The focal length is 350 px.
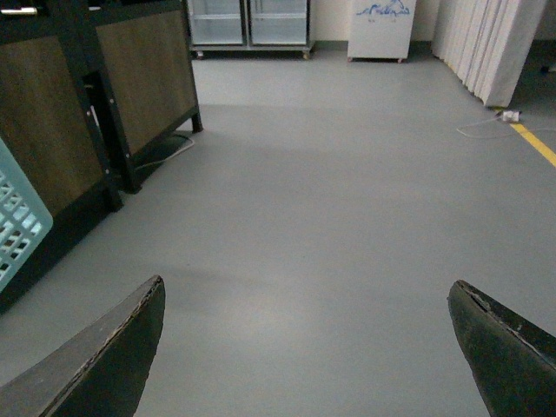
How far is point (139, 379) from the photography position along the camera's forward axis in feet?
0.277

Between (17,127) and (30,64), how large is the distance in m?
0.164

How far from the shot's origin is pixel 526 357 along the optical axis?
0.072 meters

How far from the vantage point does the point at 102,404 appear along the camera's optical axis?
0.070 m

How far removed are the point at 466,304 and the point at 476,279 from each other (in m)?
0.902

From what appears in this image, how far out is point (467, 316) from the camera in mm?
90

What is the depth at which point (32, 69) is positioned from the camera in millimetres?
849

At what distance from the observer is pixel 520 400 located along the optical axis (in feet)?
0.243

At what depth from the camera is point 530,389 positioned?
71 millimetres

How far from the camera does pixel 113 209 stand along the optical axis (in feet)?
3.833

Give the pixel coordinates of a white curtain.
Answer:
[495,44]

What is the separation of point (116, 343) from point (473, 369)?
8.7 centimetres

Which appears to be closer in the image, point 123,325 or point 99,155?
point 123,325

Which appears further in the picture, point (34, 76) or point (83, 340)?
point (34, 76)

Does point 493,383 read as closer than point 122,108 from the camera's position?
Yes

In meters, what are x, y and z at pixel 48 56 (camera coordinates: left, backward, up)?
(0.594, -0.885, 0.405)

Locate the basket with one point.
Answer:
[17,226]

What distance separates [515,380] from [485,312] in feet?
0.050

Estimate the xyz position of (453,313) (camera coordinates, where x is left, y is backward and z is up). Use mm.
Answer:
(-50, -97, -28)
